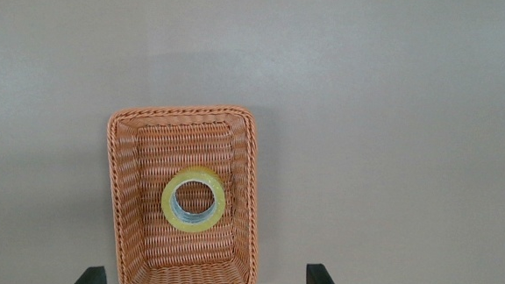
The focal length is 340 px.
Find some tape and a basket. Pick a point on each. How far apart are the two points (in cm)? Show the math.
Tape: pixel (190, 223), depth ≈ 60.3 cm
Basket: pixel (166, 262), depth ≈ 65.8 cm
Gap in the image plane ≈ 10.4 cm
Depth gap = 65.8 - 60.3 = 5.5 cm
Straight-line distance = √(gap in the image plane² + depth gap²) = √(10.4² + 5.5²) = 11.8 cm
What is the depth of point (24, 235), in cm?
63.0
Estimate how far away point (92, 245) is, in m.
0.640
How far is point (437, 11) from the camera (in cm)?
59.9
